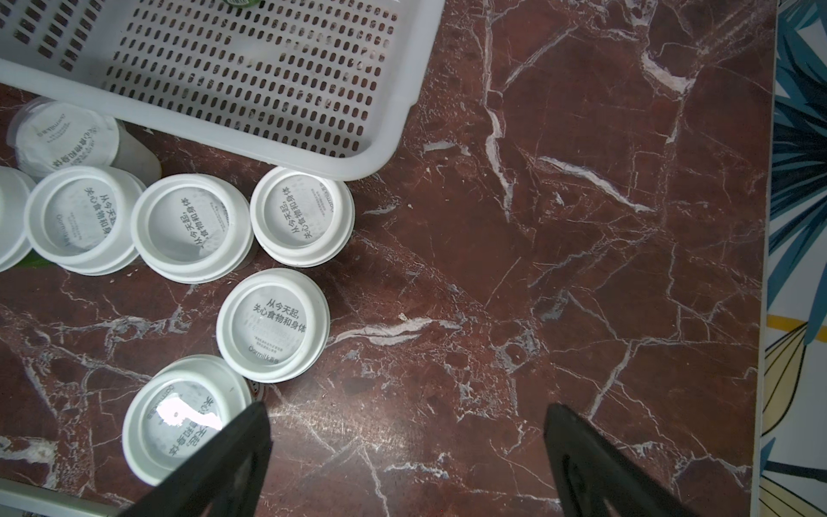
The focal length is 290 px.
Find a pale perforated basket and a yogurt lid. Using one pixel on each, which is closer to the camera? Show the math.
Pale perforated basket: pixel (288, 83), depth ≈ 29.1 cm
Yogurt lid: pixel (274, 315), depth ≈ 20.1 cm
Comparison: 20.1 < 29.1
Closer: yogurt lid
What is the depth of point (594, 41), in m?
0.328
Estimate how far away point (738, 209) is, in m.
0.310
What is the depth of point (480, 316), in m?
0.279
